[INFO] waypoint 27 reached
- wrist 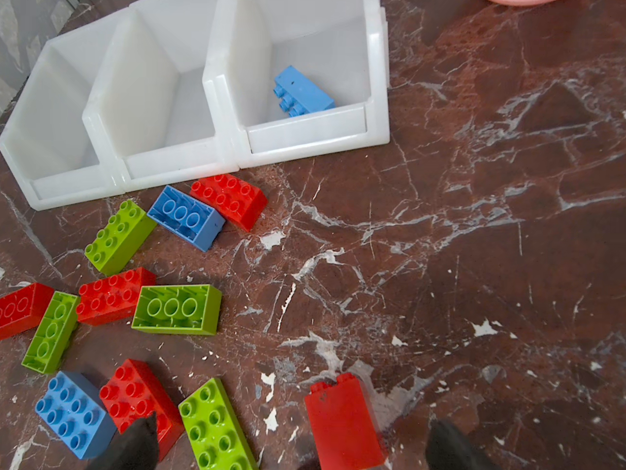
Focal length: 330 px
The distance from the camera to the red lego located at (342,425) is 171 mm.
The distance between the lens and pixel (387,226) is 245 mm.
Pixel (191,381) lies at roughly 233 mm from the camera.
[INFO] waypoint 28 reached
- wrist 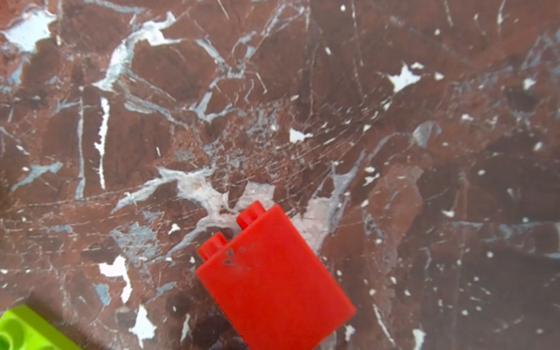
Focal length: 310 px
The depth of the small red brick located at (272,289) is 90 mm.
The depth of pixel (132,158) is 120 mm.
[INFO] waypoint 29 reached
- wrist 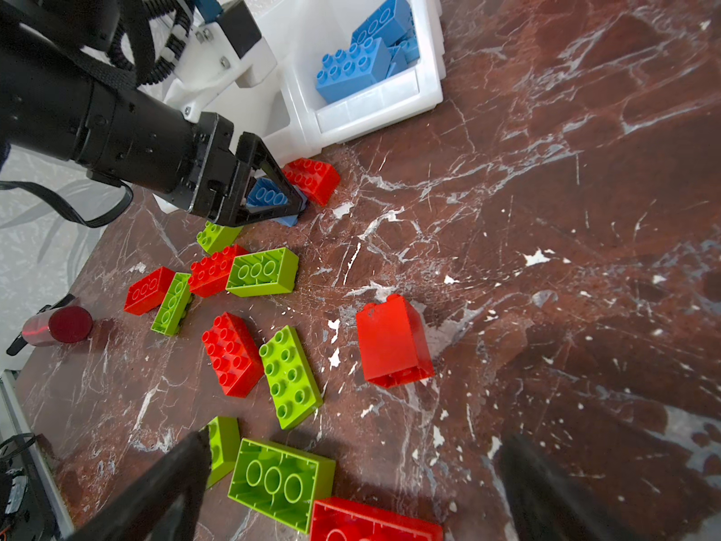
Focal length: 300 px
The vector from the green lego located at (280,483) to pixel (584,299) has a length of 193 mm.
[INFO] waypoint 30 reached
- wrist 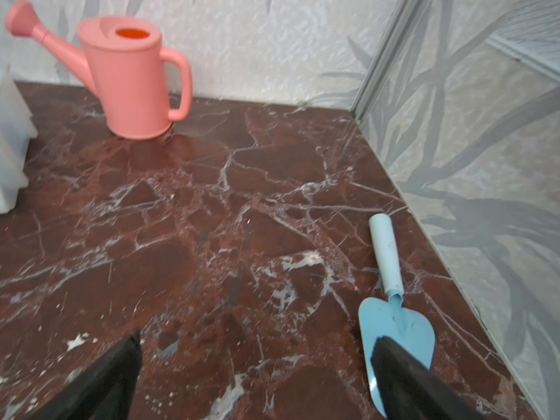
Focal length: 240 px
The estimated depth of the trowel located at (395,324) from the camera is 233 mm.
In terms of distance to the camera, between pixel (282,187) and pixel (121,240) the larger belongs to pixel (282,187).
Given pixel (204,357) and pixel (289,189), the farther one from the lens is pixel (289,189).
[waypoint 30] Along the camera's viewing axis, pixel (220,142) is 372 mm out.
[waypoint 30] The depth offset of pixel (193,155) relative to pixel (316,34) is -117 mm.
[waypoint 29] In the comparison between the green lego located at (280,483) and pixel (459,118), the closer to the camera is the green lego located at (280,483).
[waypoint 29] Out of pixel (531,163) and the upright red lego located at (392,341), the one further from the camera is pixel (531,163).
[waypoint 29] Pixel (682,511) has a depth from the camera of 120 mm.
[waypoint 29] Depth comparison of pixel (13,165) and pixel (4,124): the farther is pixel (13,165).
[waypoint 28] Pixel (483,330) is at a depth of 130 mm.
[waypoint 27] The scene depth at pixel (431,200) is 245 mm.
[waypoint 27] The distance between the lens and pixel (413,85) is 292 mm.
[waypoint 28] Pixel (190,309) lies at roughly 114 mm from the camera.
